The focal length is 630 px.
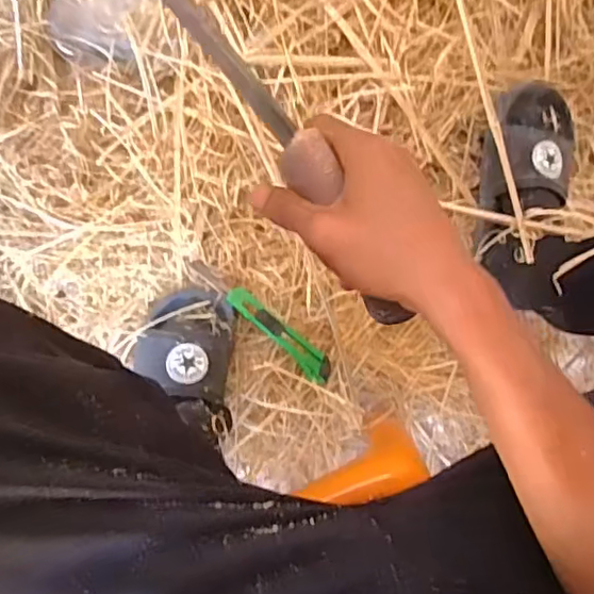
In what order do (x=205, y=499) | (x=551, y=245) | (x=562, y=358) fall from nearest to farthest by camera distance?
(x=205, y=499)
(x=551, y=245)
(x=562, y=358)

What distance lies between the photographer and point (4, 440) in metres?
0.235

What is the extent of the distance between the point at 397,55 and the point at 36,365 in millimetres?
570

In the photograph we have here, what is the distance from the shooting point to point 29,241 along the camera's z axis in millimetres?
698

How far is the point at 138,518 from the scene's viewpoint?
28.3 cm

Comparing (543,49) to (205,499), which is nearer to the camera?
(205,499)

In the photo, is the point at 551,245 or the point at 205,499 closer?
the point at 205,499

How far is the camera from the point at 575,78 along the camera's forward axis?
737mm

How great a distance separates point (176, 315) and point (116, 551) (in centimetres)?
44.0

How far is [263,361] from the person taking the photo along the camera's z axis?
71.8 centimetres

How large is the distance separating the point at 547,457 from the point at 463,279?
3.84 inches

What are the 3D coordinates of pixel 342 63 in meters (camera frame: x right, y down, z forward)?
(0.050, -0.257, 0.691)

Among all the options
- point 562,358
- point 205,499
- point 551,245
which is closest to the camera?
point 205,499

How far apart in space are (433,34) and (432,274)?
49.2 cm

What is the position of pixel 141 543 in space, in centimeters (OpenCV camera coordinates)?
(-7.0, 11.1, 28.4)

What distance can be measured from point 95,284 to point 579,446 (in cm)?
53.2

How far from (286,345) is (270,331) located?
0.94 inches

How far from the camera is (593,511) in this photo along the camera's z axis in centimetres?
30.7

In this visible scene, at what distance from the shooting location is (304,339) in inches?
27.58

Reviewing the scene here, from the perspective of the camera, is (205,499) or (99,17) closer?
(205,499)

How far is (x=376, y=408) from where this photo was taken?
0.731m

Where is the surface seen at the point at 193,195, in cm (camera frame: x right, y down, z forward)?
(-11.4, -11.1, 68.8)

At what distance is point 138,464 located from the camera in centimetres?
29.0
